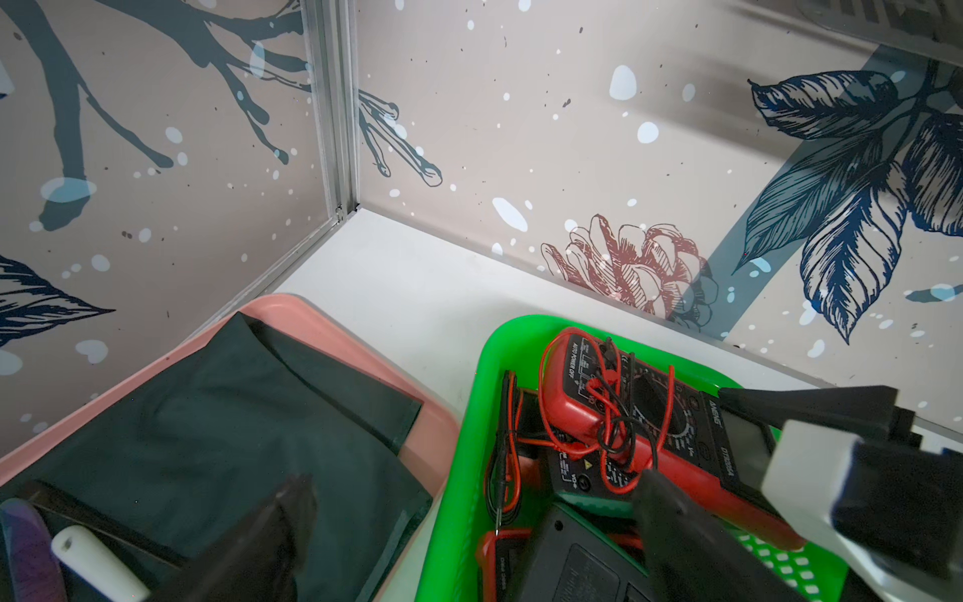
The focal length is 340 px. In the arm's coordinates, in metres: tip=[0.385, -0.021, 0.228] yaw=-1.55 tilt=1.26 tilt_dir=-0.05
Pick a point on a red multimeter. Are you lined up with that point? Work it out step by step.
Red multimeter: pixel (717, 452)
Going straight down, the gripper lands at: (428, 564)
Error right in the image: about 0.192 m
Error up in the image: about 0.060 m
Image right, in the arm's axes = (cos(yaw), sin(yaw)) = (cos(-1.55), sin(-1.55)) = (0.021, -1.000)
Image up, in the arm's axes = (-sin(yaw), cos(yaw)) = (1.000, 0.021)
Move = error right * image right + error up * image up = 0.192 * (0.021, -1.000) + 0.060 * (1.000, 0.021) = (0.064, -0.191) m
New position = tip + move = (0.385, -0.021) + (0.064, -0.191) = (0.449, -0.212) m
Length of the move = sqrt(0.064^2 + (-0.191)^2) = 0.201 m
Lined up (within 0.02 m)? 0.201 >= 0.02, so no
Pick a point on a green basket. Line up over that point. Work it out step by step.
Green basket: pixel (810, 569)
Going straight down, the gripper lands at: (428, 564)
Error right in the image: about 0.258 m
Error up in the image: about 0.005 m
Image right, in the arm's axes = (cos(yaw), sin(yaw)) = (cos(-1.55), sin(-1.55)) = (0.021, -1.000)
Image up, in the arm's axes = (-sin(yaw), cos(yaw)) = (1.000, 0.021)
Move = error right * image right + error up * image up = 0.258 * (0.021, -1.000) + 0.005 * (1.000, 0.021) = (0.010, -0.258) m
New position = tip + move = (0.385, -0.021) + (0.010, -0.258) = (0.395, -0.279) m
Length of the move = sqrt(0.010^2 + (-0.258)^2) = 0.258 m
Lined up to begin with (within 0.02 m)? 0.258 >= 0.02, so no
